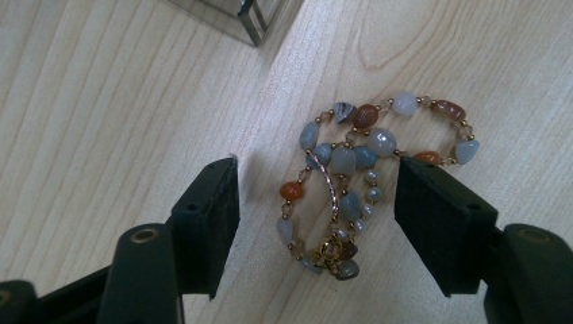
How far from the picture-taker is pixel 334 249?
0.361ft

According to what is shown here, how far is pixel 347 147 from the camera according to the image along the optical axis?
107 millimetres

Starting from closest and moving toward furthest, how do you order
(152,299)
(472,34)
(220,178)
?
1. (152,299)
2. (220,178)
3. (472,34)

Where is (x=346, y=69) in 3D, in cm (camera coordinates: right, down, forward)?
(2.3, -3.5, 11.0)

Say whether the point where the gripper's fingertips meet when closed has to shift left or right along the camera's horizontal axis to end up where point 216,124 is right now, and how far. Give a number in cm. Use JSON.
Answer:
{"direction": "left", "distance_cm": 3.8}

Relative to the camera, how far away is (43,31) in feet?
0.397

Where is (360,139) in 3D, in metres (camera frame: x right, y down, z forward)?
(0.028, -0.008, 0.109)

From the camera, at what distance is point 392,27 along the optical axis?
10.7 centimetres

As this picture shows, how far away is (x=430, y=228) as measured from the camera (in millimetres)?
76

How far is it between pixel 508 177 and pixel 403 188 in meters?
0.050

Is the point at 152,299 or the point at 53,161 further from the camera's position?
the point at 53,161

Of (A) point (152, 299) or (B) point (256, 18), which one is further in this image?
(B) point (256, 18)

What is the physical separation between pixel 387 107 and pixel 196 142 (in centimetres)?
7.5

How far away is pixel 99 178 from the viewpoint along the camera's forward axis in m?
0.123

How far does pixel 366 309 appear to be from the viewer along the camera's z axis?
11.5cm

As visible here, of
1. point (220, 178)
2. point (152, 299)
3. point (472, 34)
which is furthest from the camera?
point (472, 34)

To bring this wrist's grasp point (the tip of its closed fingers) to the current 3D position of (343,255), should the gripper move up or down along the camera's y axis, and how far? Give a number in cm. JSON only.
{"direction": "down", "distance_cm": 2.8}

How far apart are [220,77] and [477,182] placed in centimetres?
10.5

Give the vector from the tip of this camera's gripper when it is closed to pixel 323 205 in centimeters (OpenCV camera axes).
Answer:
(0.4, 1.1, 0.1)

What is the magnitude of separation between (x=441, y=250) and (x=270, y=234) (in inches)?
2.50

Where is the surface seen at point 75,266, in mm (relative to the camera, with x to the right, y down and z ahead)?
(-92, 46, 126)

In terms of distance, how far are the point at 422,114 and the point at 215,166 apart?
7.7 cm

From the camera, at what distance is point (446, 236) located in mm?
69

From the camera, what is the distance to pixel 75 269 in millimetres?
126

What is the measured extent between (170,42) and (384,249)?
0.383 ft

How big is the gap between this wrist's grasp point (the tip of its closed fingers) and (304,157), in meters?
0.009
